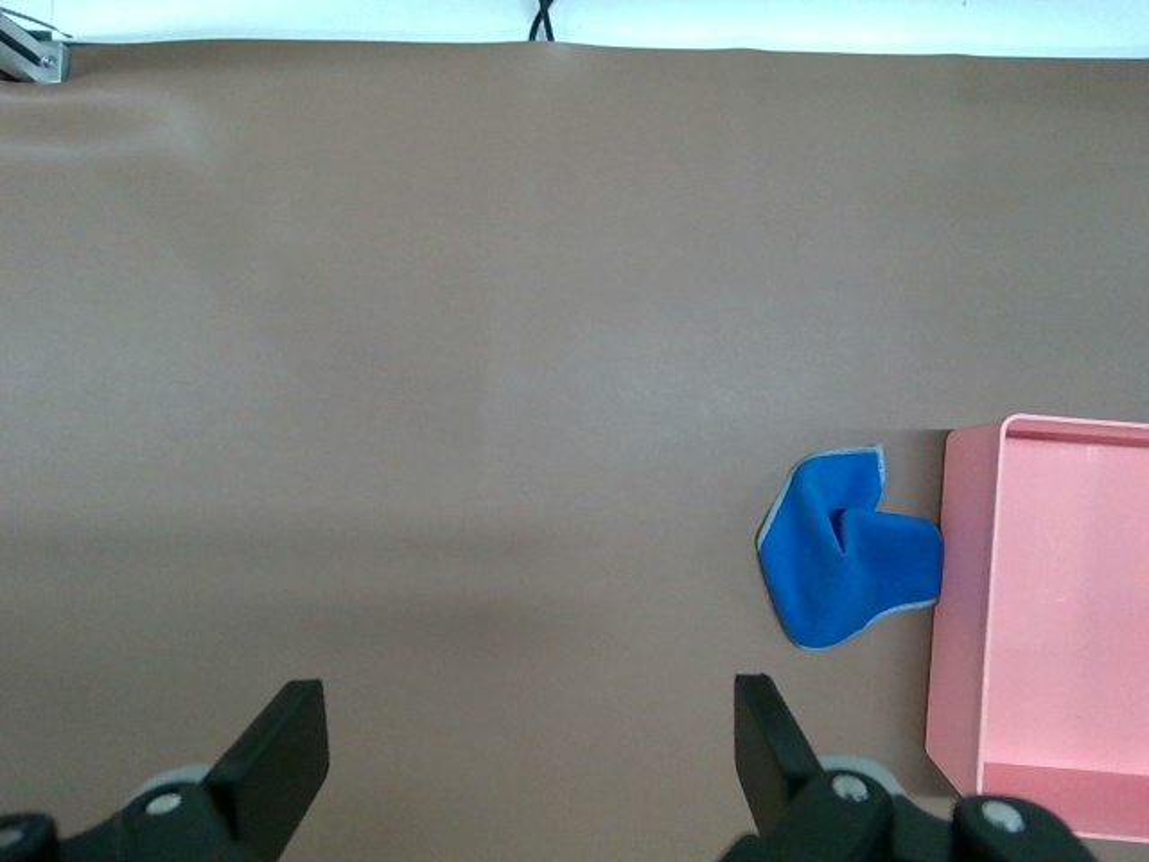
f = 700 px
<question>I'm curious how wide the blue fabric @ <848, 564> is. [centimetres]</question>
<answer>13.8 centimetres.</answer>
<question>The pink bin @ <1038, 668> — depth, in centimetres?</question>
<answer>62.8 centimetres.</answer>
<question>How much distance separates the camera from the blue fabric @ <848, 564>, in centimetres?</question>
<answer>62.2 centimetres.</answer>
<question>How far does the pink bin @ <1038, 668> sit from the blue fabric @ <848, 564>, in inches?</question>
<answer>8.0 inches.</answer>
